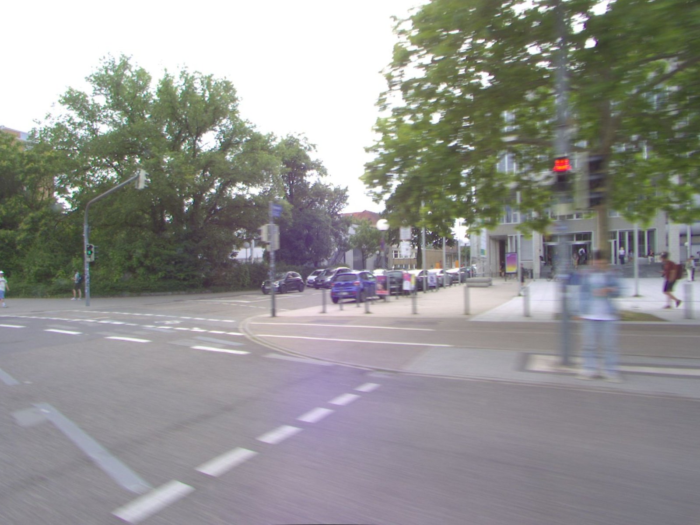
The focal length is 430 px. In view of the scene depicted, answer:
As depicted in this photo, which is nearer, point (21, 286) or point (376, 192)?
point (376, 192)

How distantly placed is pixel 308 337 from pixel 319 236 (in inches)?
1616

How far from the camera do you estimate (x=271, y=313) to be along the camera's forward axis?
17503 mm

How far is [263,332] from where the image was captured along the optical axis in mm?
11573

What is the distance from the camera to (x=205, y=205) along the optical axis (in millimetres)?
33196

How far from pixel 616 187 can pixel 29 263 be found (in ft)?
107

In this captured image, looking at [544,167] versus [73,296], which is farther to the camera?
[73,296]

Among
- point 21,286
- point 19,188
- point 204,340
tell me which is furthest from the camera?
point 19,188

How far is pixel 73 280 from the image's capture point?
87.5 feet

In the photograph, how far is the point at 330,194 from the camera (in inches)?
1786

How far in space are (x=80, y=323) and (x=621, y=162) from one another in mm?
17047

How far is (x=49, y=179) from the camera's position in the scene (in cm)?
2790

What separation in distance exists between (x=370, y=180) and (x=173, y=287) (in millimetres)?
20911

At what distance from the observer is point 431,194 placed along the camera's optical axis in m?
14.8

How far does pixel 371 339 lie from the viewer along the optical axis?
10035mm

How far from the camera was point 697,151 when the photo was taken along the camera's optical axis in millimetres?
11830

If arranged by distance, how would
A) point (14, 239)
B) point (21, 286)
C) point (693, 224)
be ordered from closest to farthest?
point (693, 224), point (21, 286), point (14, 239)

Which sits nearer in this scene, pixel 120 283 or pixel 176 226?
pixel 120 283

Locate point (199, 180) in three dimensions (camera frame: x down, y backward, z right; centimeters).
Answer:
(-574, -3090, -1101)

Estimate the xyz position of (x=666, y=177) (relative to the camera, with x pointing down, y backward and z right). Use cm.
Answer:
(-242, -1343, 937)

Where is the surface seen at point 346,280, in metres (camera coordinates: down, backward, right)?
(0.86, -20.99, -0.20)

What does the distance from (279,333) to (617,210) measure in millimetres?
10410

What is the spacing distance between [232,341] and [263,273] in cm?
2649
